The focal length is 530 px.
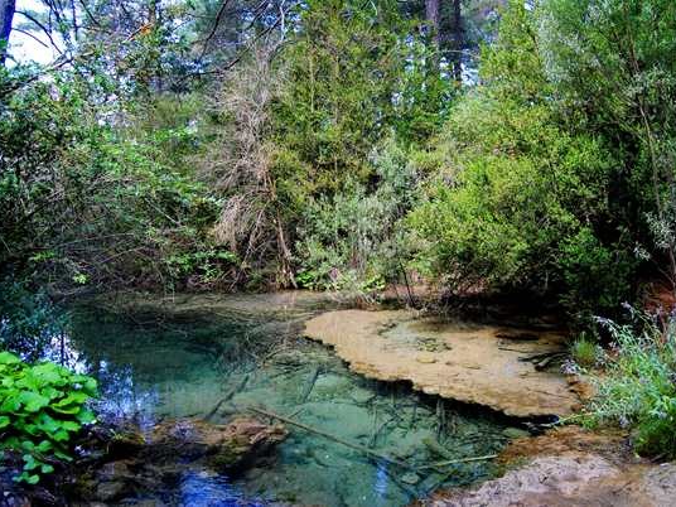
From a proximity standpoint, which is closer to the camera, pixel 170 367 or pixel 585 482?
pixel 585 482

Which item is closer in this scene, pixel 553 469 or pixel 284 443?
pixel 553 469

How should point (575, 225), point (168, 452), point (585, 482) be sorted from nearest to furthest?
1. point (585, 482)
2. point (168, 452)
3. point (575, 225)

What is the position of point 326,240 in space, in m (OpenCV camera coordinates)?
(-0.25, -0.28, 11.38)

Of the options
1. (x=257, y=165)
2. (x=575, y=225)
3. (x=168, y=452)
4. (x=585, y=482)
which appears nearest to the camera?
(x=585, y=482)

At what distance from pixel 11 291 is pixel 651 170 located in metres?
6.55

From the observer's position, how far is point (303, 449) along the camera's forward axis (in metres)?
4.47

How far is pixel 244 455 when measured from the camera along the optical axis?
14.1 ft

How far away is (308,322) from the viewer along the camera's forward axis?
8.80 meters

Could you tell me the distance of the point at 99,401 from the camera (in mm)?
5424

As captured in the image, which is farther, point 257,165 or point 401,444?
point 257,165

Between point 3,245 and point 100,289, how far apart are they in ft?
6.01

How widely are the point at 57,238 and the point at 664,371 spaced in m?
5.09

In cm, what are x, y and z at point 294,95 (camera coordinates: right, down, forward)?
(-97, -355, 1198)

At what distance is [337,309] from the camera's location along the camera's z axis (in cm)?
975

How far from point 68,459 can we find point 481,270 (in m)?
5.87

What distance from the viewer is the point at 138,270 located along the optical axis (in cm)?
656

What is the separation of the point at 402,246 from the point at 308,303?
2.48 metres

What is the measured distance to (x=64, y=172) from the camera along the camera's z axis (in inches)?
187

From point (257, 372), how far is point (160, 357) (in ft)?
5.08

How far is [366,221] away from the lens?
976cm

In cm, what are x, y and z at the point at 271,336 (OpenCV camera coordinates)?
(-101, 127, 822)

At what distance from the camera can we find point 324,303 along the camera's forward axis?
10.4 metres
